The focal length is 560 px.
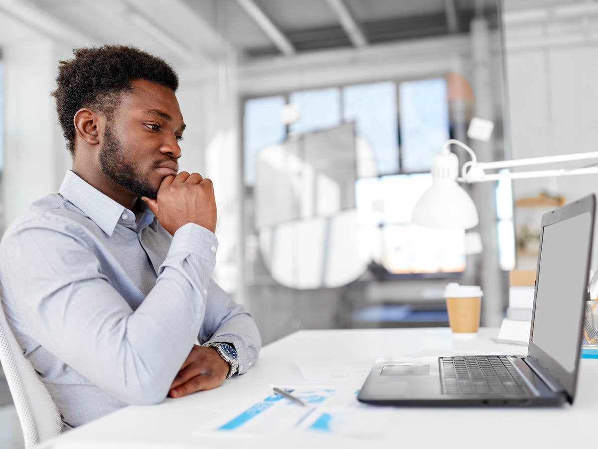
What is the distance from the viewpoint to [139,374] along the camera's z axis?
0.93 m

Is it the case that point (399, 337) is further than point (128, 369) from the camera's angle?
Yes

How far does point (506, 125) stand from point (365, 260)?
1114mm

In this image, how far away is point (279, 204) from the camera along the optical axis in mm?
3598

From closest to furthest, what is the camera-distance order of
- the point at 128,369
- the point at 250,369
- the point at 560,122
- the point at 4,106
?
the point at 128,369, the point at 250,369, the point at 4,106, the point at 560,122

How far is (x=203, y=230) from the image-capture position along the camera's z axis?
113cm

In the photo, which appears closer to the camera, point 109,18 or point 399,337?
point 399,337

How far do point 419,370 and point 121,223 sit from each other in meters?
0.76

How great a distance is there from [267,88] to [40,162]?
1.59 metres

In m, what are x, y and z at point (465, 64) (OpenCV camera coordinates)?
(0.98, -0.94, 3.28)

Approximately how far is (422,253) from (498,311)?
1.71ft

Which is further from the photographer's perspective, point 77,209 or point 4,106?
point 4,106

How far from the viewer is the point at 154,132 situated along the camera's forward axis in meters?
1.38

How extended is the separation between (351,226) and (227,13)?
5.69 ft

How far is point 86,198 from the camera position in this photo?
1287mm

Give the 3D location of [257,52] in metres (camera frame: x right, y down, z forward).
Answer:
(-0.28, -1.16, 3.76)

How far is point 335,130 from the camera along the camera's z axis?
348 centimetres

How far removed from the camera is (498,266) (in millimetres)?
3117

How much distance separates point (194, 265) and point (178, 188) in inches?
9.8

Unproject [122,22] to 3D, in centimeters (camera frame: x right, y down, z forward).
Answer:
(-98, -112, 309)

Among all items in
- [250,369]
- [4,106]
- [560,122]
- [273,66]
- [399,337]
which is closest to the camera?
[250,369]

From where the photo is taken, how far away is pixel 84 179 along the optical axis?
1384mm

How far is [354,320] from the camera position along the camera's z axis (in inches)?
134
